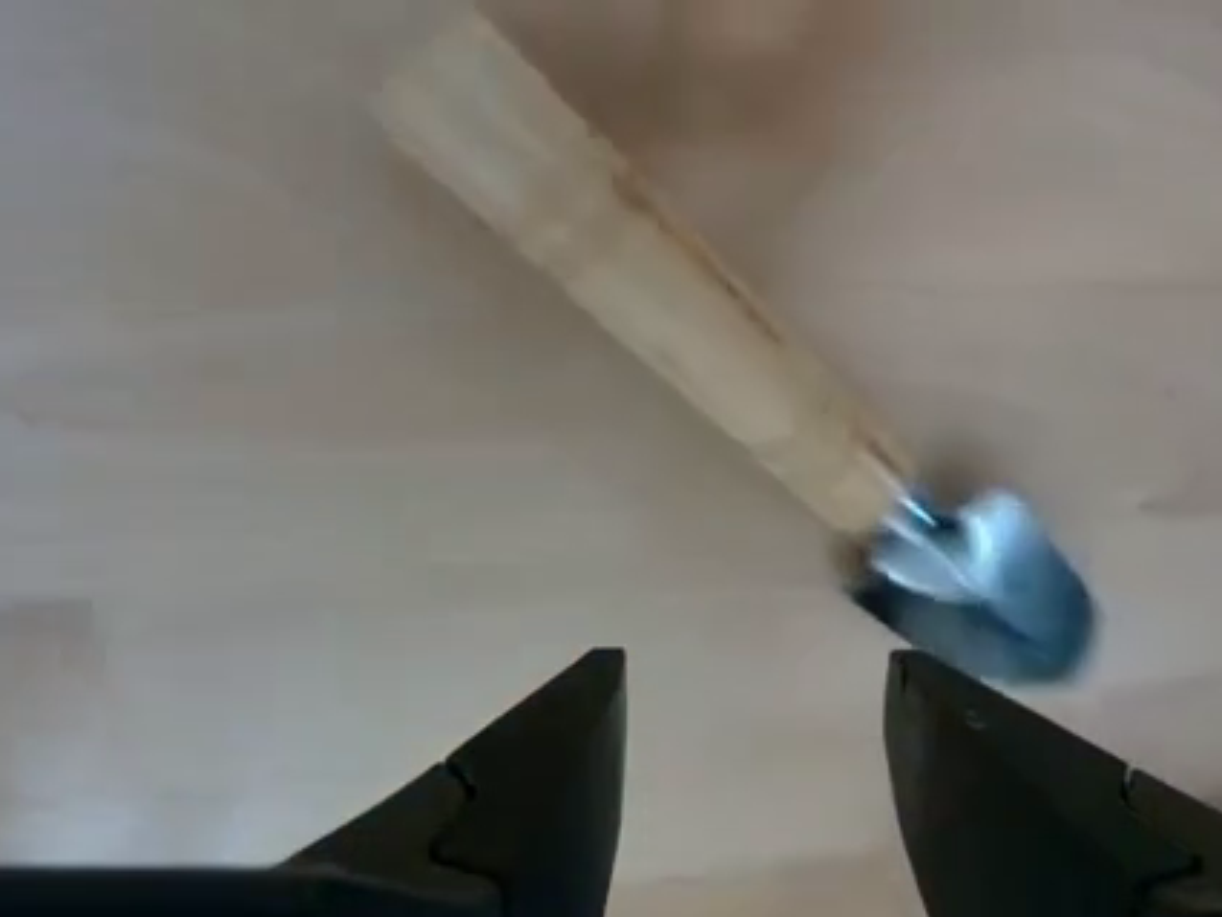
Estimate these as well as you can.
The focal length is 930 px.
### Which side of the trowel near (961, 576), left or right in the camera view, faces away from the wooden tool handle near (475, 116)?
right

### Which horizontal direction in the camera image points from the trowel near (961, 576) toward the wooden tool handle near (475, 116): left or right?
left

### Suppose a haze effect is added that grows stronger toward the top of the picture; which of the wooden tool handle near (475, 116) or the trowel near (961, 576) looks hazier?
the wooden tool handle

